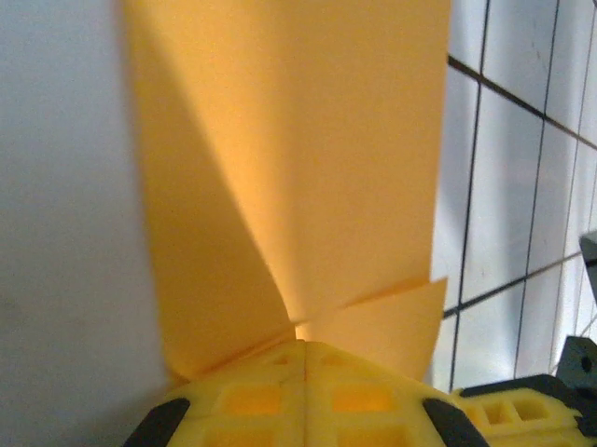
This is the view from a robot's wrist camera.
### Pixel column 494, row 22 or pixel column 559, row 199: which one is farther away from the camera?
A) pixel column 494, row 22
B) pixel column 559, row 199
B)

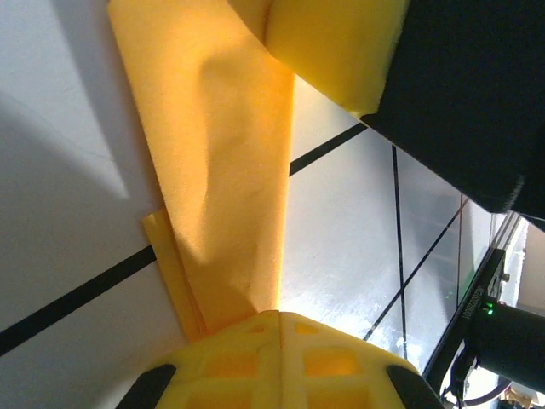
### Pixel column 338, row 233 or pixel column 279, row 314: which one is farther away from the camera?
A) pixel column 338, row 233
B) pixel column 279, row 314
A)

